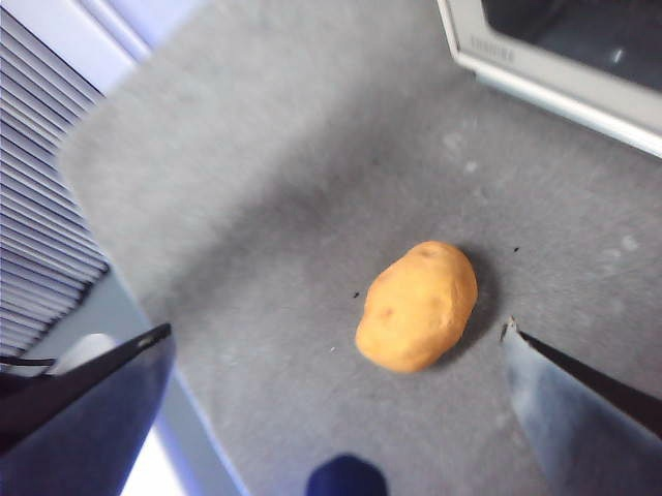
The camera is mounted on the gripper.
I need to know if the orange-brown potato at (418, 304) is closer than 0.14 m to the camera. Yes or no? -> no
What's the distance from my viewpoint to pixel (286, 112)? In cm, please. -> about 47.7 cm
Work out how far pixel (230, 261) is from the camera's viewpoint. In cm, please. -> about 42.3 cm
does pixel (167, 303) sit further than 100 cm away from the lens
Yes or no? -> no
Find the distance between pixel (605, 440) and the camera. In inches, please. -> about 3.4 in
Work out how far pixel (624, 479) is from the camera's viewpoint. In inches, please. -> about 3.3 in
